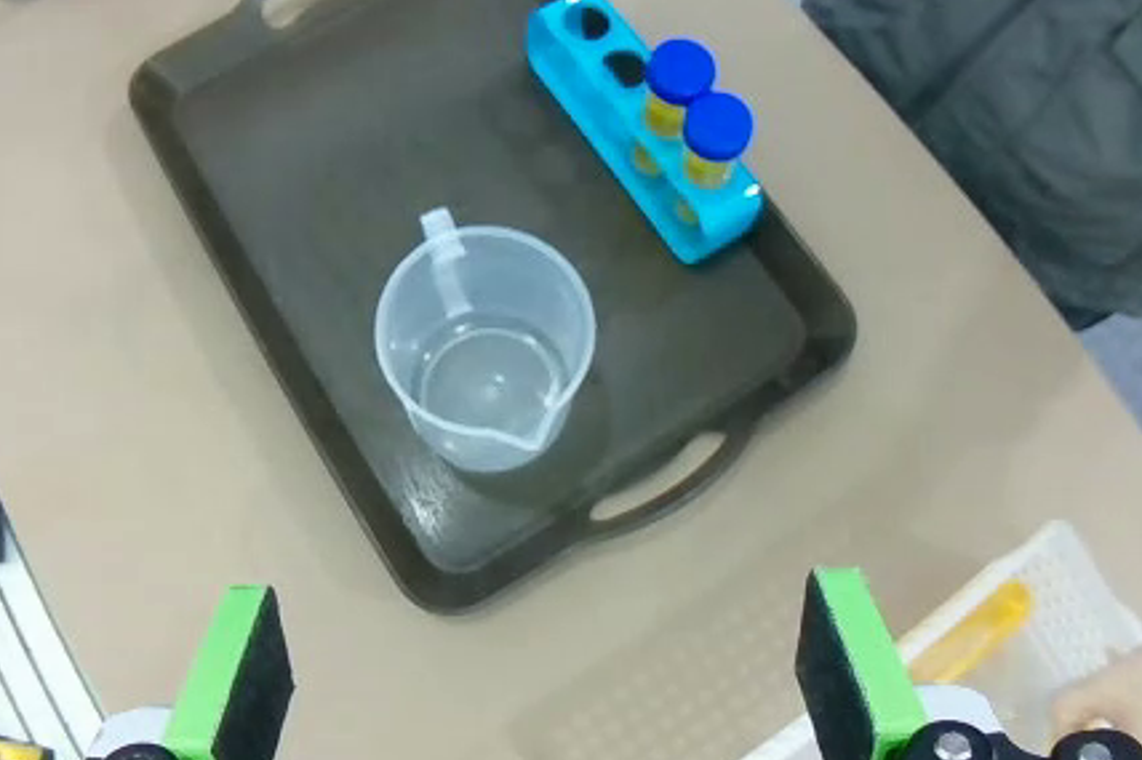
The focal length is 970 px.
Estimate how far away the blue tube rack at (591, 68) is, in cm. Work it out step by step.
Actual size ≈ 17.4 cm
Edges: (551, 3), (733, 240)
Size in the image = sqrt((733 - 551)^2 + (240 - 3)^2) = 299 px
Depth = focal length * actual size / size in the image = 970 * 17.4 / 299 = 56.4 cm
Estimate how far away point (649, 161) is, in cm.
52.8
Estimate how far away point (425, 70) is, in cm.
59.3
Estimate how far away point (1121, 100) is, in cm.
48.7
